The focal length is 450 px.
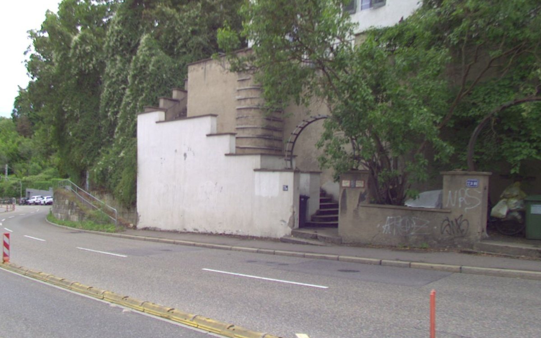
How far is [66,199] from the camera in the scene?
26532 millimetres

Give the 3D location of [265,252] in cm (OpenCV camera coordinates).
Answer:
(-18, 222, 1238)

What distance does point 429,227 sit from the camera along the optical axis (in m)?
11.5

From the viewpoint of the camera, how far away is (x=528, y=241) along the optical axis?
35.9 feet

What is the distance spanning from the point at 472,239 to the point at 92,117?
2384 centimetres

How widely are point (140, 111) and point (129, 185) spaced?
535 centimetres

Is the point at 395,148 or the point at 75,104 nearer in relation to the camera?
the point at 395,148

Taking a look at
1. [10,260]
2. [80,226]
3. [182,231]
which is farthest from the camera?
[80,226]

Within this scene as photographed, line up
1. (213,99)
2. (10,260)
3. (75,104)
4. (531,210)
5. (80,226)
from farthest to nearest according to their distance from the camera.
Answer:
(75,104)
(80,226)
(213,99)
(531,210)
(10,260)

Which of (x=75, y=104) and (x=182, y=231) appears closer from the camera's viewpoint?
(x=182, y=231)

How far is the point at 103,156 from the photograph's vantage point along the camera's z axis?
2695 centimetres

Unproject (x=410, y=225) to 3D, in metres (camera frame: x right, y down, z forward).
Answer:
(3.39, 1.37, 11.74)

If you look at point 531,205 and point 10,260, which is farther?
point 531,205

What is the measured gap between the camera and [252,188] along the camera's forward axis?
49.6 feet

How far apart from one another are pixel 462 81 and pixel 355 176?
143 inches

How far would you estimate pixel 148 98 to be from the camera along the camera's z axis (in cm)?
2390

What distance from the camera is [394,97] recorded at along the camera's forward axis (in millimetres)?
11186

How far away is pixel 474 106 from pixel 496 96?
562mm

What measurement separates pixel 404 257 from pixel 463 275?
1.54 meters

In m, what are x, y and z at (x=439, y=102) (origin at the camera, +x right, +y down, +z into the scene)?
(4.22, -1.63, 12.30)

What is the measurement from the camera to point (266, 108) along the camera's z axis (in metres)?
17.7

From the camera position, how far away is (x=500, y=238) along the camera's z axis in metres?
11.4

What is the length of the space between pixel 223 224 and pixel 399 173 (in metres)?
6.64
